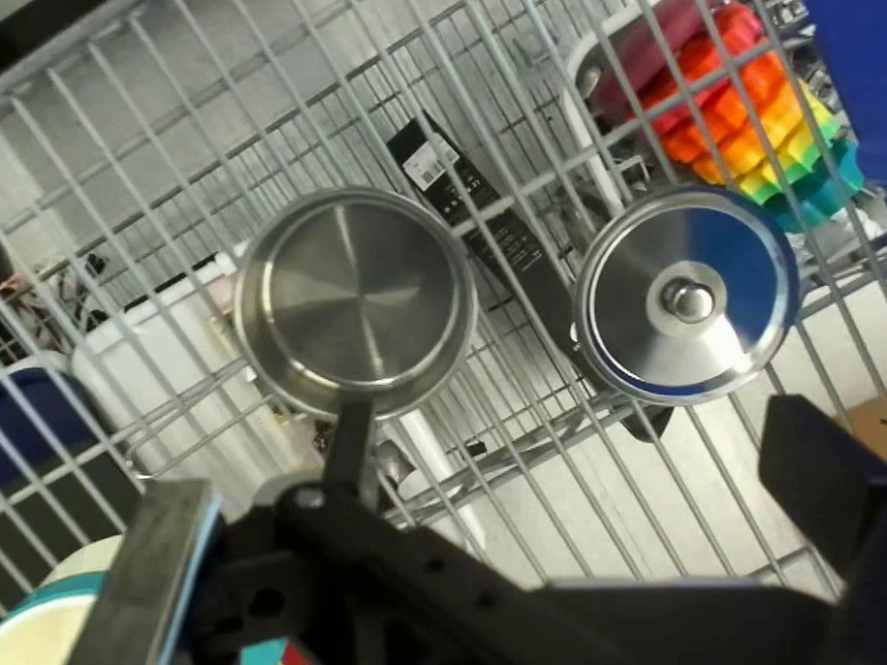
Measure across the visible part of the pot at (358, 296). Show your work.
Actual span ≈ 10.3 cm
Edges: (234, 308), (475, 295)
Span in pixels = sqrt((475 - 234)^2 + (308 - 295)^2) = 241 px
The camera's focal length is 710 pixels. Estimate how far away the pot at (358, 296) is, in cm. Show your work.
Distance from the camera = focal length * actual span / span in pixels = 710 * 10.3 / 241 = 30.3 cm
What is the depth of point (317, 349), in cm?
32.1
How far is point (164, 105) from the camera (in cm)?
95.3
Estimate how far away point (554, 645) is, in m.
0.073
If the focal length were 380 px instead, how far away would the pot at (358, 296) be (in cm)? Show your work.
Distance from the camera = focal length * actual span / span in pixels = 380 * 10.3 / 241 = 16.2 cm
